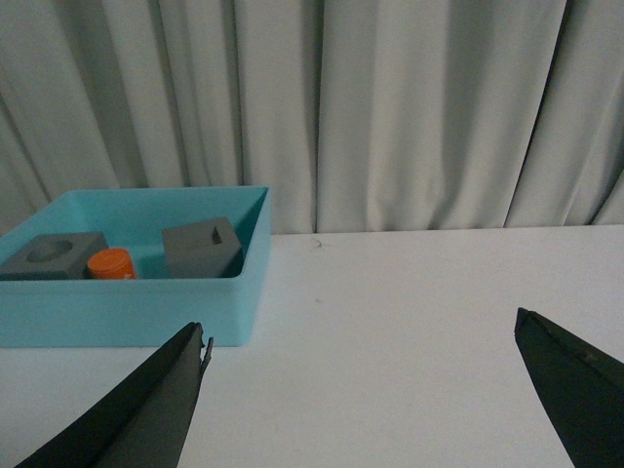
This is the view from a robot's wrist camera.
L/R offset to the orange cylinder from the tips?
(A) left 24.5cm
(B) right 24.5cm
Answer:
(A) left 24.5cm
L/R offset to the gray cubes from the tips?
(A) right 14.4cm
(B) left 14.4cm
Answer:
(B) left 14.4cm
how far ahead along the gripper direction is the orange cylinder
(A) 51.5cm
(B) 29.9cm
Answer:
(B) 29.9cm
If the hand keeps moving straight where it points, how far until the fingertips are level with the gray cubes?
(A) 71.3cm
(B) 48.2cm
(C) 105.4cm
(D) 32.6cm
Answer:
(D) 32.6cm
